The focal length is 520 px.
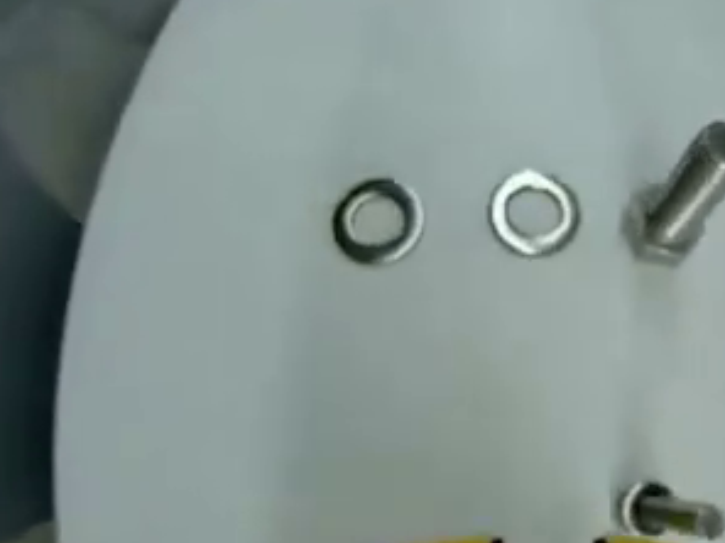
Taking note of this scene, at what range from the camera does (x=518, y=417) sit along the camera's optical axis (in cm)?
16.8

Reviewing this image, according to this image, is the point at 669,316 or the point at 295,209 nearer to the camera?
the point at 669,316

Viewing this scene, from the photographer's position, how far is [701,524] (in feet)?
0.342

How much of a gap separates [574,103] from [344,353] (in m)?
0.143

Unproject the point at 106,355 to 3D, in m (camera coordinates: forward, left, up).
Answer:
(0.208, 0.115, -0.033)

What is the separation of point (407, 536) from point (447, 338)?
71 mm

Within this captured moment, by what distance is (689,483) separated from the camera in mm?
146

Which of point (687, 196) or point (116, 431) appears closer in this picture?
point (687, 196)

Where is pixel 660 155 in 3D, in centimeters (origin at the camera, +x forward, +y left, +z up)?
(19.2, -12.3, 5.3)

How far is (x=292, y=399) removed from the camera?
185mm

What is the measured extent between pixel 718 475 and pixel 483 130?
0.549ft

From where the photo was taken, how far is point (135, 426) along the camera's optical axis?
194 millimetres

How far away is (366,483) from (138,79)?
24.2cm

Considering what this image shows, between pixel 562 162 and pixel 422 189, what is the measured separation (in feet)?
0.191

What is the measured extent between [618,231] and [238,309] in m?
0.151

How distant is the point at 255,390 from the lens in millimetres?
189

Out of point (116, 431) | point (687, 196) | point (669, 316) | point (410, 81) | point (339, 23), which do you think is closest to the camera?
point (687, 196)

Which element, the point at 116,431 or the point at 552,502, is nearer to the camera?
the point at 552,502

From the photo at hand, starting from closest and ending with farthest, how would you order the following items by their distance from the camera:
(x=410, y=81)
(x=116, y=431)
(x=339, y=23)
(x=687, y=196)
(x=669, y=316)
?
(x=687, y=196) < (x=669, y=316) < (x=116, y=431) < (x=410, y=81) < (x=339, y=23)

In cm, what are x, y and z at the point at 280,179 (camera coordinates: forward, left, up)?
(21.8, 3.6, 3.8)

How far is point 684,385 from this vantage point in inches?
6.24

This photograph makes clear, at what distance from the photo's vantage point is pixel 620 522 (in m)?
0.148

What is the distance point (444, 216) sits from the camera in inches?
7.80
